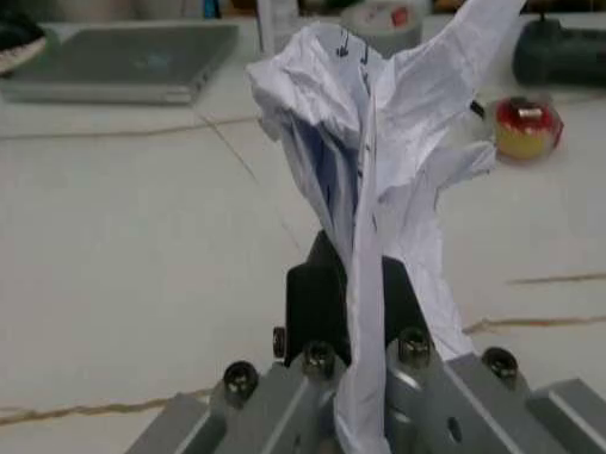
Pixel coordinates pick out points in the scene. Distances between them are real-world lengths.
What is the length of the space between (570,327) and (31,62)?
0.75m

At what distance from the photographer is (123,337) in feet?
0.92

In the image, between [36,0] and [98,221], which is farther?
[36,0]

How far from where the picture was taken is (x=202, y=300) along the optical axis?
0.978 feet

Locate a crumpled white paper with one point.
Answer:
(372,138)

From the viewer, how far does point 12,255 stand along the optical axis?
0.35 m

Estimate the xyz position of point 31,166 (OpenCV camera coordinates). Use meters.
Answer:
(-0.318, -0.053, 0.446)

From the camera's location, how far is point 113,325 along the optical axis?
289mm

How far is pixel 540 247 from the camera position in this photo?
0.993ft

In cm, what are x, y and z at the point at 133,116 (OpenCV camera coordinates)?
(-22.0, -10.8, 50.0)

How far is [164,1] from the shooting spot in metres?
2.44

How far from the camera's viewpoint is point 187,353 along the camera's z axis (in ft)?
0.88

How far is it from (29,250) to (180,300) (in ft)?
0.56

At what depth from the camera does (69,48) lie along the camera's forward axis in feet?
2.10

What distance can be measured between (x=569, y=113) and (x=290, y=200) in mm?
310

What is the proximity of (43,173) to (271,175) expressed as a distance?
26.8cm

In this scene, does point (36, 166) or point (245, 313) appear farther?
point (36, 166)

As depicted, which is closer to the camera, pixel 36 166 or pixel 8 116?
pixel 36 166
